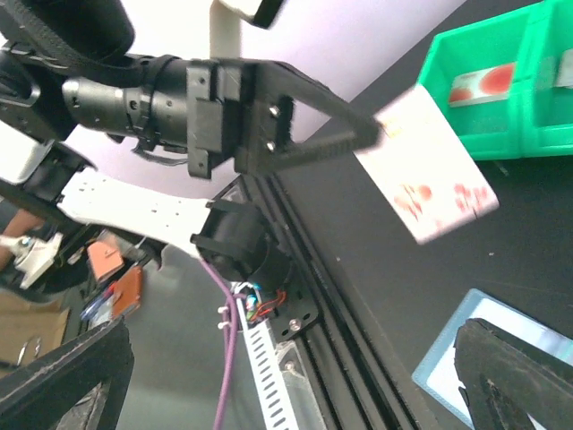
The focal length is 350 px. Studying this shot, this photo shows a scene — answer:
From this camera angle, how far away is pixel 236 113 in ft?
0.654

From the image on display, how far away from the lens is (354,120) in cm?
20.6

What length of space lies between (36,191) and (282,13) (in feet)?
1.555

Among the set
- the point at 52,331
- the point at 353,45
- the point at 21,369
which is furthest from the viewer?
the point at 52,331

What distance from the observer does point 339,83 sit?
2.309 feet

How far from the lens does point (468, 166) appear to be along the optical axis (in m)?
0.207

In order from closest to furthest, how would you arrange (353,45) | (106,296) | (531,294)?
(531,294) → (353,45) → (106,296)

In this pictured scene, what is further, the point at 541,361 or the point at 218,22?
the point at 218,22

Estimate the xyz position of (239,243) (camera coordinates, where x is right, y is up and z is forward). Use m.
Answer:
(-0.050, -0.031, 0.402)

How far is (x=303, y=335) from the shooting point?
436 millimetres

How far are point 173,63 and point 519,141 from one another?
337 mm

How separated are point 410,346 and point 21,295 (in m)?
1.393

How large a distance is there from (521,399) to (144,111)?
8.93 inches

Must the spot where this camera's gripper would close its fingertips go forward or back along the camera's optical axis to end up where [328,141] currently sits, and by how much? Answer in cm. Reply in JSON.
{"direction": "forward", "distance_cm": 11.9}

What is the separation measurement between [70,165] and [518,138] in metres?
0.526

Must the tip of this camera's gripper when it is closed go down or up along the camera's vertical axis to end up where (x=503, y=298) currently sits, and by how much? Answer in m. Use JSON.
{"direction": "down", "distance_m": 0.044}

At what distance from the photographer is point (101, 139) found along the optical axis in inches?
25.22

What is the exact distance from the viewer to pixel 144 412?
0.535 m

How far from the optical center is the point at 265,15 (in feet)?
0.657

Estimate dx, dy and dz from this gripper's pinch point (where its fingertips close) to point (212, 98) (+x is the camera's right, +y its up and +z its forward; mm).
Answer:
(-40, 95, 89)

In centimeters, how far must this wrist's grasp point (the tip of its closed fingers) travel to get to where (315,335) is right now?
34.9

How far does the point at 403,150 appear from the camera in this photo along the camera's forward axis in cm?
21.2

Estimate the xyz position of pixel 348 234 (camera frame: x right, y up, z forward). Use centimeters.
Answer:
(9.1, -2.5, 48.3)

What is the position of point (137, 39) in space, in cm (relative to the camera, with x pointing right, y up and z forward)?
(-23.4, 28.3, 55.8)

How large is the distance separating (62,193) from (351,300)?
38.8 cm

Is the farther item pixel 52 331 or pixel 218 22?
pixel 52 331
